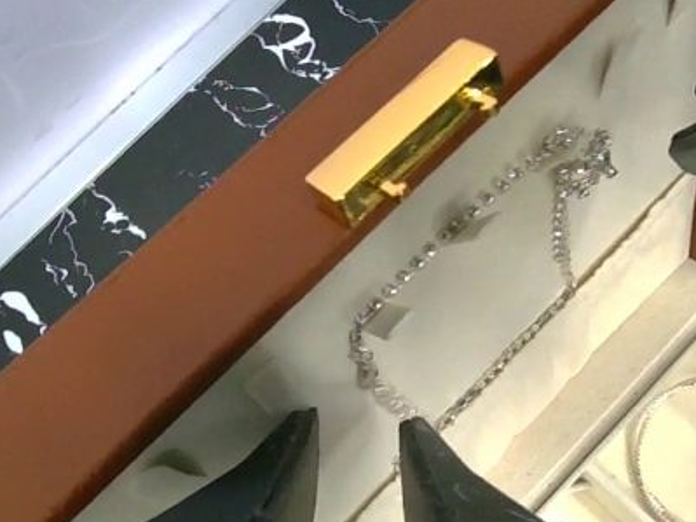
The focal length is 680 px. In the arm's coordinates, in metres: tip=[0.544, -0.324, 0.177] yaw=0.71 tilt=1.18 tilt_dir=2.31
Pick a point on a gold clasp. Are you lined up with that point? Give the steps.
Gold clasp: at (370, 166)
Where the gripper would land, going straight down: (360, 446)
Error right in the picture ≈ 0.006 m
Error up in the picture ≈ 0.025 m
Picture right, in the arm's axes = (cos(yaw), sin(yaw)) = (cos(0.71), sin(0.71)) = (0.758, 0.652)
Picture up, in the arm's axes = (-sin(yaw), cos(yaw)) = (-0.652, 0.758)
Move = error right × picture right + error up × picture up = 0.006 × (0.758, 0.652) + 0.025 × (-0.652, 0.758) = (-0.012, 0.023) m
Goal = tip + move = (0.544, -0.324) + (-0.012, 0.023) = (0.532, -0.301) m
Length of the move = √((-0.012)² + 0.023²) = 0.026 m
Lined up (within 0.02 m)? 0.026 ≥ 0.02, so no
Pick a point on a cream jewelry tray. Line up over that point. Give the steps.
Cream jewelry tray: at (653, 320)
Where the gripper would land, going straight down: (360, 446)
Error right in the picture ≈ 0.103 m
Error up in the picture ≈ 0.060 m
Picture right, in the arm's axes = (cos(yaw), sin(yaw)) = (cos(0.71), sin(0.71)) = (0.758, 0.652)
Picture up, in the arm's axes = (-sin(yaw), cos(yaw)) = (-0.652, 0.758)
Move = error right × picture right + error up × picture up = 0.103 × (0.758, 0.652) + 0.060 × (-0.652, 0.758) = (0.039, 0.113) m
Goal = tip + move = (0.544, -0.324) + (0.039, 0.113) = (0.583, -0.211) m
Length of the move = √(0.039² + 0.113²) = 0.120 m
Lined up to begin with (within 0.02 m)? 0.120 ≥ 0.02, so no
